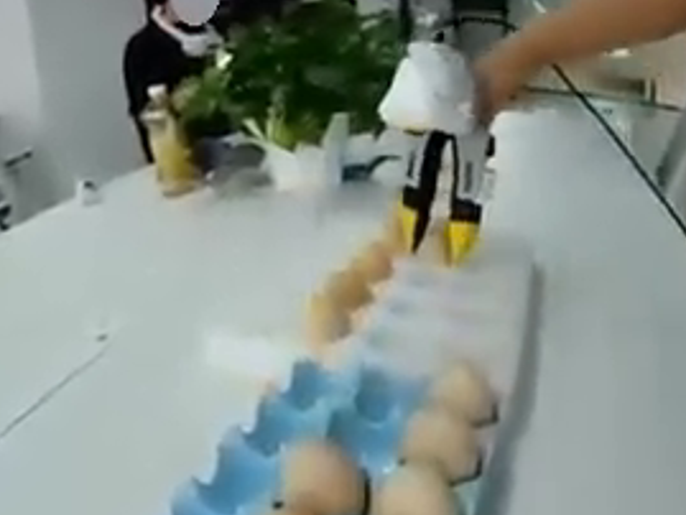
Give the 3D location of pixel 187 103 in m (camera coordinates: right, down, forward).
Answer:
(-0.260, -0.276, 0.890)

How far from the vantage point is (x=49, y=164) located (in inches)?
108.87

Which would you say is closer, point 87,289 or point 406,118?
point 406,118

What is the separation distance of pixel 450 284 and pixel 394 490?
26.4cm

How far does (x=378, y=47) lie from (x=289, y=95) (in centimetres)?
17.5

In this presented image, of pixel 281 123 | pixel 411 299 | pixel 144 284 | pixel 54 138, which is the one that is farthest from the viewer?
pixel 54 138

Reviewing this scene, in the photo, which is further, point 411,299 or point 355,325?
point 411,299

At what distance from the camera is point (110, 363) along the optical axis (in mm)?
429

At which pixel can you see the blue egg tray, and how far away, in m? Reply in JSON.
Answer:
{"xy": [205, 513], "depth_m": 0.239}

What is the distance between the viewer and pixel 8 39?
8.303 feet

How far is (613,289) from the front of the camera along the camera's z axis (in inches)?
19.78

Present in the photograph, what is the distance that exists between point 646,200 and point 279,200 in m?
0.605

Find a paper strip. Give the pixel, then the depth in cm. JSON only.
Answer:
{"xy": [14, 416], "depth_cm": 36.4}

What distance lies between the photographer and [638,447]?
11.66 inches

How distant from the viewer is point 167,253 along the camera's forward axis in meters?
0.673

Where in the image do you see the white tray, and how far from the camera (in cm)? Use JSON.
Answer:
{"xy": [485, 297], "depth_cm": 44.4}

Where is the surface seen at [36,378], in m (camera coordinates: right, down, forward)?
(-0.270, 0.097, 0.415)

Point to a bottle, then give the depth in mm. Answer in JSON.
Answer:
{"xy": [159, 144], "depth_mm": 932}

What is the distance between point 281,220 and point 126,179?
1.953 feet

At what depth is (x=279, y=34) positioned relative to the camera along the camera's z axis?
0.748m

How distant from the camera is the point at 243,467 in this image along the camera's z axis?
0.272 m

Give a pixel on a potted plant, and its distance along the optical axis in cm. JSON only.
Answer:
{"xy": [294, 67], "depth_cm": 73.4}

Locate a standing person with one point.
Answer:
[159,54]
